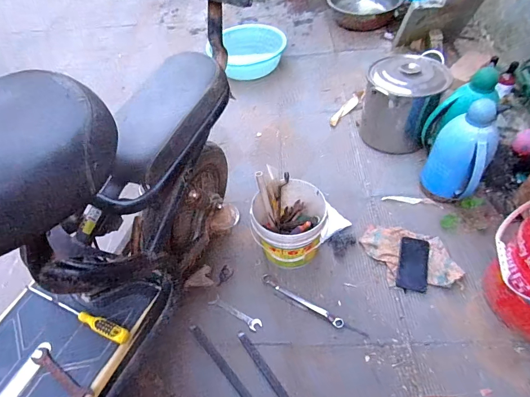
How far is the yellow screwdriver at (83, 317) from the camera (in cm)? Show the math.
Edges: (27, 287), (130, 338)
Real size across the line of sight ~ 21.4 cm
Apparent size = sqrt((130 - 27)**2 + (338 - 287)**2) = 115 px
Focal length ~ 350 px
Depth = focal length * real size / apparent size = 350 * 21.4 / 115 = 65.1 cm
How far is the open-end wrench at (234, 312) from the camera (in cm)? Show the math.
Edges: (214, 299), (260, 328)
Real size across the line of sight ~ 14.7 cm
Apparent size = sqrt((260 - 214)**2 + (328 - 299)**2) = 54 px
Depth = focal length * real size / apparent size = 350 * 14.7 / 54 = 95.3 cm
